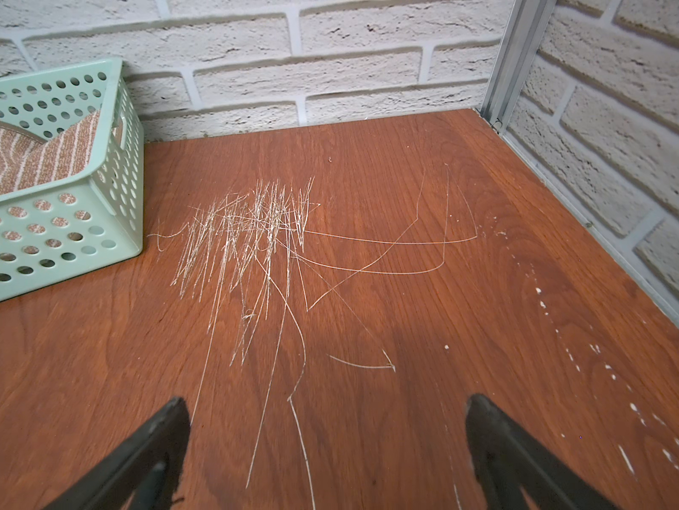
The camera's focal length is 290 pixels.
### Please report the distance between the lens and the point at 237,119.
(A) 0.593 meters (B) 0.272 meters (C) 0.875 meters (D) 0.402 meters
(D) 0.402 meters

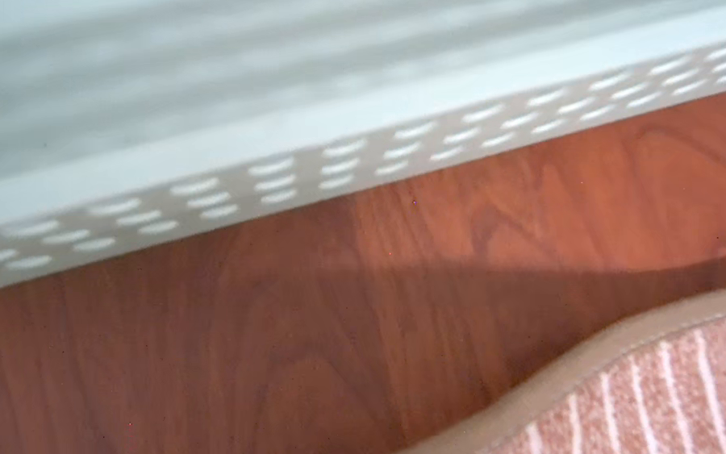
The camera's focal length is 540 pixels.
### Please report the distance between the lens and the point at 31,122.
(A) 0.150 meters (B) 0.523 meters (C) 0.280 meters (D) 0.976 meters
(A) 0.150 meters

